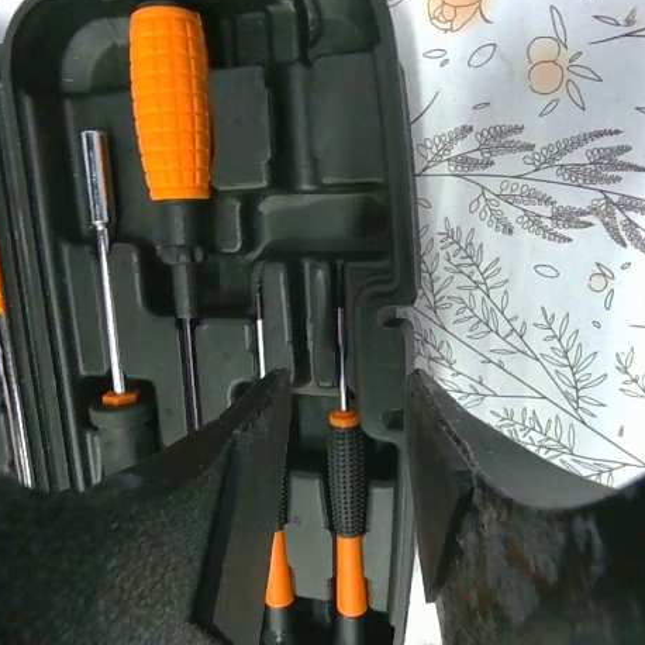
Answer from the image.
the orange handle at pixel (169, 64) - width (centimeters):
2.4
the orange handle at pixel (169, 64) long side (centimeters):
6.0
